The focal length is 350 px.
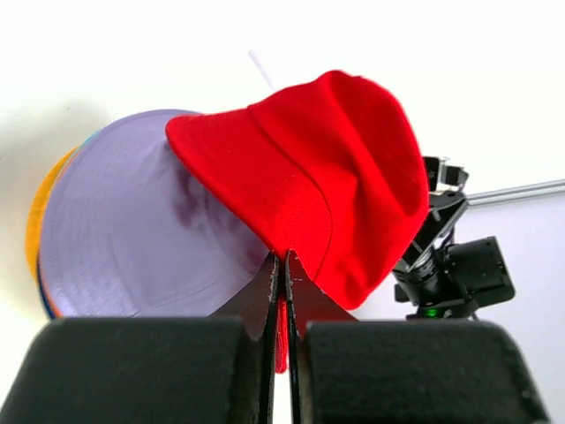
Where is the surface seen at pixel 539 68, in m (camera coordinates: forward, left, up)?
(0.672, -0.500, 0.288)

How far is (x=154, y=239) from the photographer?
229mm

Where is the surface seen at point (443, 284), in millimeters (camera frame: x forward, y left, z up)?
(403, -186, -82)

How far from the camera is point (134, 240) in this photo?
9.12 inches

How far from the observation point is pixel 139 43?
0.477m

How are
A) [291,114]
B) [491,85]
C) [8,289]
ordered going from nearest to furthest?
[291,114] → [8,289] → [491,85]

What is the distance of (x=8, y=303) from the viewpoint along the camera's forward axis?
30.2 cm

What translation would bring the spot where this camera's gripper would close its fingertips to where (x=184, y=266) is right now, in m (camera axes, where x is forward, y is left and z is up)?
(0.072, 0.063, -0.015)

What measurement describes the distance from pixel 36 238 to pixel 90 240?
54 millimetres

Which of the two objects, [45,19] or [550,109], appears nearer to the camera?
[45,19]

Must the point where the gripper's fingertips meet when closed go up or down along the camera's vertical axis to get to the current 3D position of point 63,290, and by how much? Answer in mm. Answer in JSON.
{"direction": "down", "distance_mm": 34}

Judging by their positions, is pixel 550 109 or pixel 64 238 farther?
pixel 550 109

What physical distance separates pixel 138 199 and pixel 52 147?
0.194 metres

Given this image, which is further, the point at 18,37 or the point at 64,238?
the point at 18,37

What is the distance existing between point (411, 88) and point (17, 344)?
0.790 metres

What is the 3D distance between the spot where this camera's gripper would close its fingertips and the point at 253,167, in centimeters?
5.5

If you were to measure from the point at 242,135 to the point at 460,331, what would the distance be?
6.84 inches

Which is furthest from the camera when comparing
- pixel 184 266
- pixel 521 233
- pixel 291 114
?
pixel 521 233

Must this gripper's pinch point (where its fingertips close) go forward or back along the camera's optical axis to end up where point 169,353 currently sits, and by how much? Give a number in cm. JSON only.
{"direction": "back", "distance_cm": 11.7}

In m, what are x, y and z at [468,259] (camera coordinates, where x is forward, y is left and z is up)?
(0.385, -0.205, -0.050)

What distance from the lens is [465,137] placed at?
2.768 feet

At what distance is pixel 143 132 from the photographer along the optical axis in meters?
0.269

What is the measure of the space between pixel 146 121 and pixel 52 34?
0.690ft

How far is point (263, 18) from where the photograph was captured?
678 millimetres

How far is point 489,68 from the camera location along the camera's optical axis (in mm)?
688

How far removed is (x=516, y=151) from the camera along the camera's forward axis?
0.853 meters

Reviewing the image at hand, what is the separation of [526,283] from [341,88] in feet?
2.973
